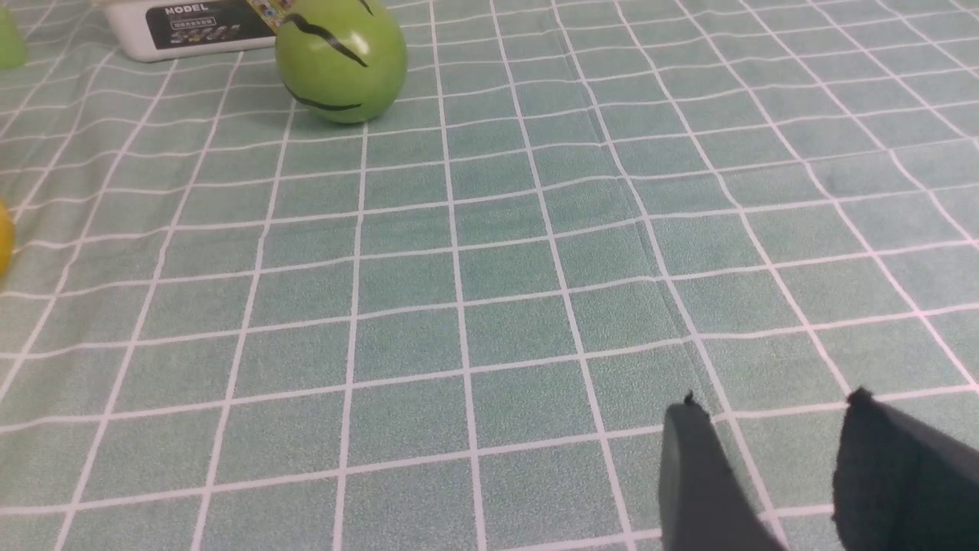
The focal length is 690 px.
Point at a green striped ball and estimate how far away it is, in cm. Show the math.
Location: (341, 60)
Edges: (276, 61), (407, 61)
Size in pixels = 407 − 276 = 131 px
Real size ≈ 7.6 cm
Distance = focal length × real size / size in pixels = 690 × 7.6 / 131 = 40.0 cm
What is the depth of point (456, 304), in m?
0.318
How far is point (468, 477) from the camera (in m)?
0.252
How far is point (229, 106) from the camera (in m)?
0.473
